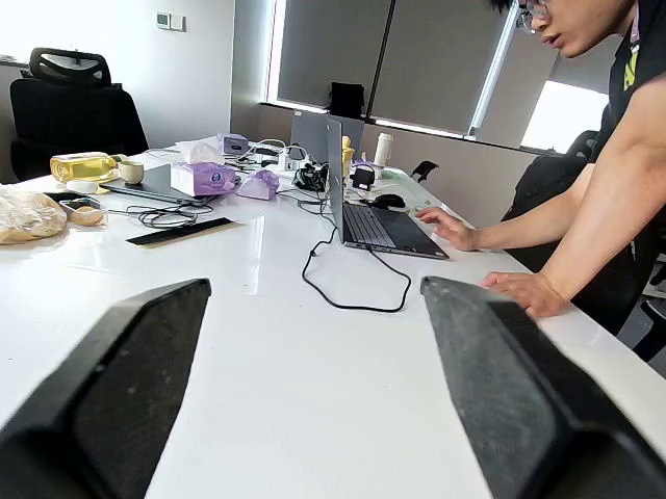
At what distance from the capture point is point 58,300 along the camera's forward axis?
1.193 feet

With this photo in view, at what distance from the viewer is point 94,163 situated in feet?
2.36

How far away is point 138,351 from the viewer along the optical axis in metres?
0.07

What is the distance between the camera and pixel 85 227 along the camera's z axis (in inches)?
21.17

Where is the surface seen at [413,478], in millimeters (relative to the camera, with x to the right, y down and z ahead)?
(71, 169, 253)

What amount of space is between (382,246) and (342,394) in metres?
0.40

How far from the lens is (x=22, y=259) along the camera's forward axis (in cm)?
42.1

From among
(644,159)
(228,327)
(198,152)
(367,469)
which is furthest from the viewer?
(198,152)

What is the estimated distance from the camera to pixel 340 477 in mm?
244

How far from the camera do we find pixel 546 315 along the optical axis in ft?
1.71

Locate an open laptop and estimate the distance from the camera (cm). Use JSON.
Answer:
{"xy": [380, 225], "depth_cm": 78.7}

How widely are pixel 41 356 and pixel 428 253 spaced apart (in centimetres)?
63.1

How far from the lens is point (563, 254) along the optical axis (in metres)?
0.55

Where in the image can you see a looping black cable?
(359, 308)

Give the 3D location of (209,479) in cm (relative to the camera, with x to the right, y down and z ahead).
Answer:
(-8.2, 15.2, 22.6)

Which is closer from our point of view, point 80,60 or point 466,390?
point 466,390

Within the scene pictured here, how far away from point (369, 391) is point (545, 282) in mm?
423

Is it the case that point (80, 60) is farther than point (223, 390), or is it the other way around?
point (80, 60)

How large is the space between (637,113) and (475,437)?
25.65 inches
